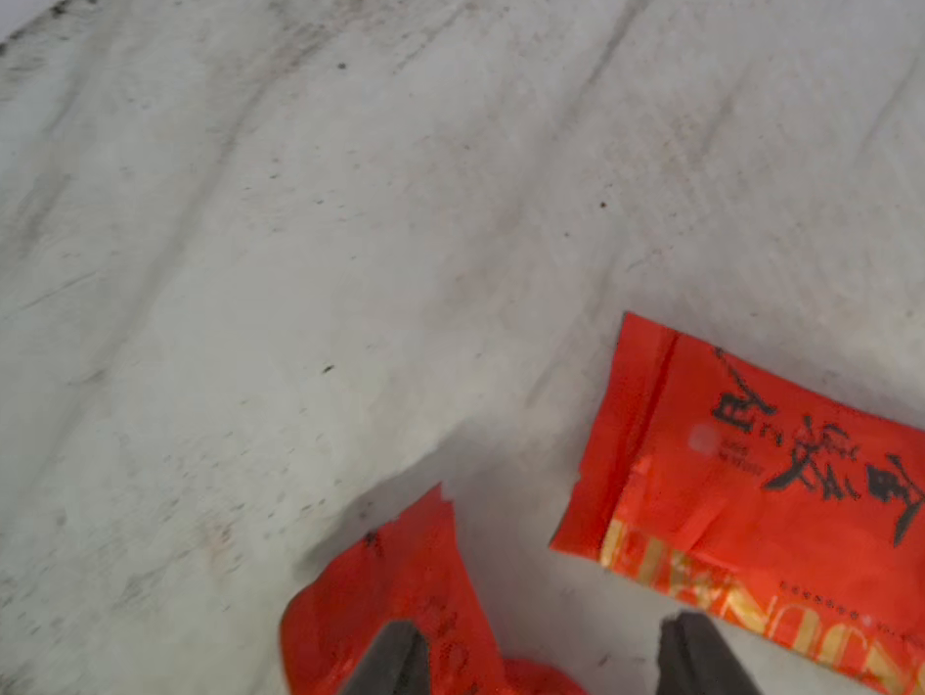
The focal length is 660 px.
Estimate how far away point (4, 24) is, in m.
0.22
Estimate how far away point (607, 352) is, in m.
0.17
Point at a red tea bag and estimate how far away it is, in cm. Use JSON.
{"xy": [885, 549], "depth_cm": 14.5}
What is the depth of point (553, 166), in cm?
18.2
